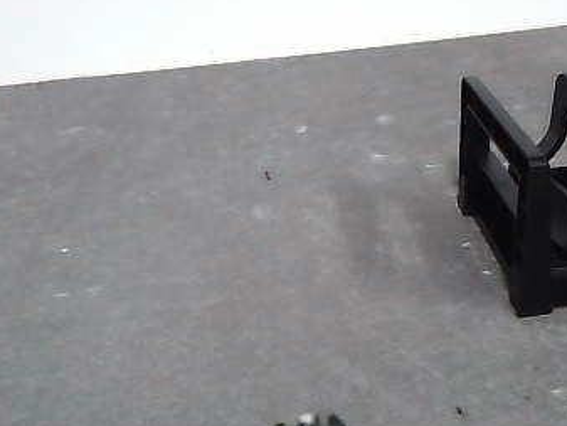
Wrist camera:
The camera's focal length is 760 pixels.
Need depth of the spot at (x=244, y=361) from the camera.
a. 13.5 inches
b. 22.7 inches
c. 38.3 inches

a

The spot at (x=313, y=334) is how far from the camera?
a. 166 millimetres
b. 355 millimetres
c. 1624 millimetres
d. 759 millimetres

b

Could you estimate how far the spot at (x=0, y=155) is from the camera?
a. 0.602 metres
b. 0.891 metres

a

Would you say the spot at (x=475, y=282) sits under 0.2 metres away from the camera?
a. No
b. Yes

a

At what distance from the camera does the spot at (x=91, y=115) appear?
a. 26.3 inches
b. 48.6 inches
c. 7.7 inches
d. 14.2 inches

a

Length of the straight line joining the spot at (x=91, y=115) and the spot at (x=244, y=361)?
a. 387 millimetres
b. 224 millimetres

a

